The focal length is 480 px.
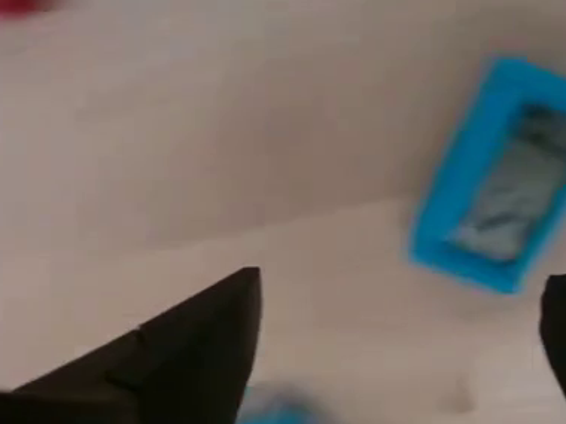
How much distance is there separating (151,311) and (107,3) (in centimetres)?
11.1

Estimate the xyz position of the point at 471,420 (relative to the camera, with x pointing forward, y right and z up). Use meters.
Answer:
(0.186, 0.076, -0.084)

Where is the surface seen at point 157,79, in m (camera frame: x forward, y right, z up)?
(0.154, -0.037, 0.040)

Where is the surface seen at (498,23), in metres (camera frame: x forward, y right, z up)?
(0.121, 0.058, 0.051)

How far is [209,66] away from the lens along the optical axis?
0.148 m

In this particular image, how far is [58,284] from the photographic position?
0.667 ft

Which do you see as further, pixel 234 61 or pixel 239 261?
pixel 239 261

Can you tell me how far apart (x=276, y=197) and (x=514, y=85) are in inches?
3.19

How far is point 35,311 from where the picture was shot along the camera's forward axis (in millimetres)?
213

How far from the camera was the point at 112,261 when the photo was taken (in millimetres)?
191

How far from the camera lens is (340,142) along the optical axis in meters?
0.148

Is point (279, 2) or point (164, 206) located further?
point (164, 206)

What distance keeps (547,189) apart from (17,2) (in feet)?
0.548

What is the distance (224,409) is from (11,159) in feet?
0.444

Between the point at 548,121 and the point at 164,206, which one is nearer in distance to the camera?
the point at 548,121

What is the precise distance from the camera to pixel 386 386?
0.616 ft

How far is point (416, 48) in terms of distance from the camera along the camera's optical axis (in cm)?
13.0

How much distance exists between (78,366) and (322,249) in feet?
0.354

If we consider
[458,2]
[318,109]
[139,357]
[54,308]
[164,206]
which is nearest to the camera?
[139,357]

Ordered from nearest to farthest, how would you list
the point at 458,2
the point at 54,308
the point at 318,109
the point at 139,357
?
the point at 139,357
the point at 458,2
the point at 318,109
the point at 54,308

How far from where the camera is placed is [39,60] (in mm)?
161

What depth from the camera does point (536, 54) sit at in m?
0.122

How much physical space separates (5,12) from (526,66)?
152 mm
